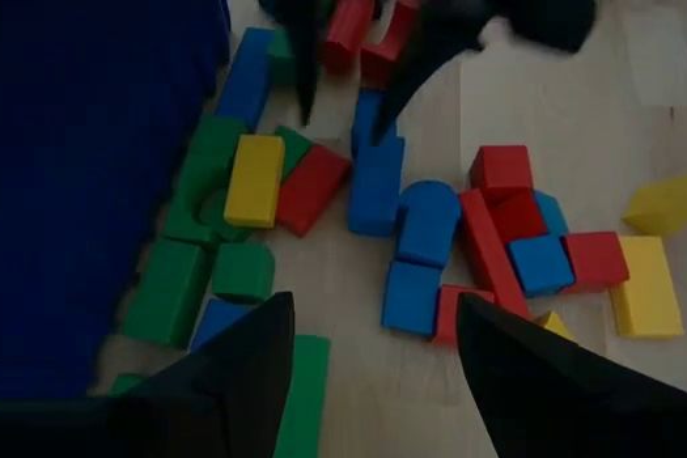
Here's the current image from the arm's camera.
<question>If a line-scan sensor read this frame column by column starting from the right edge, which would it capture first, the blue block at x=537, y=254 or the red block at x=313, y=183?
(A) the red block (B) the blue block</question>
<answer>B</answer>
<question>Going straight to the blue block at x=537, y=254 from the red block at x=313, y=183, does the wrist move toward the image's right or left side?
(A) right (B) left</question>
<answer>A</answer>
